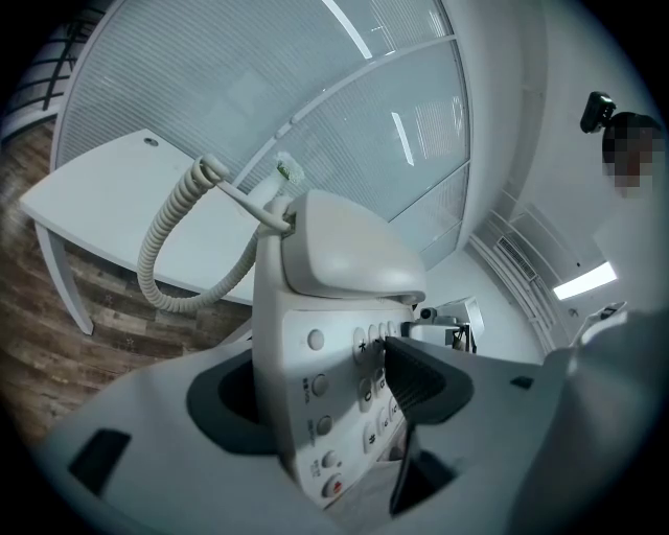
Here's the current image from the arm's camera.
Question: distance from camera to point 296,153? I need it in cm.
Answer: The camera sees point 296,153 at a depth of 69.3 centimeters.

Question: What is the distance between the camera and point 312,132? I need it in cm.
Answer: The range from the camera to point 312,132 is 63.9 centimeters.

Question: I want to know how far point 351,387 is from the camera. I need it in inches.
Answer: The z-distance from the camera to point 351,387 is 2.6 inches.

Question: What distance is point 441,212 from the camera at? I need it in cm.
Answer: The depth of point 441,212 is 162.6 centimeters.

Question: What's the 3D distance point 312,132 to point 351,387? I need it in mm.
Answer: The straight-line distance between point 312,132 and point 351,387 is 929 millimeters.

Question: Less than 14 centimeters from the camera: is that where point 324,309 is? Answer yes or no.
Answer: yes

